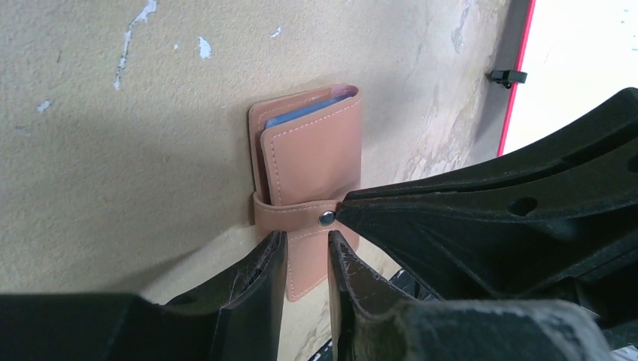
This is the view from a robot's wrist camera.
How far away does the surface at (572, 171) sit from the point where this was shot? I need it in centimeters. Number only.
10.6
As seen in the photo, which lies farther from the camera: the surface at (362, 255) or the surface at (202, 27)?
surface at (362, 255)
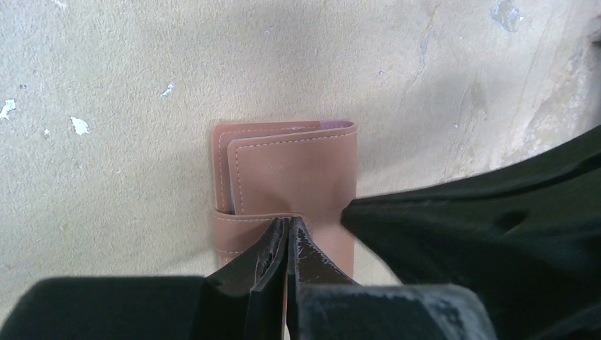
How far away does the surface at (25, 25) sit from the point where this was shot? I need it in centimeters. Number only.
10.7
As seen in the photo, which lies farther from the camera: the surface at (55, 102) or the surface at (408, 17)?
surface at (408, 17)
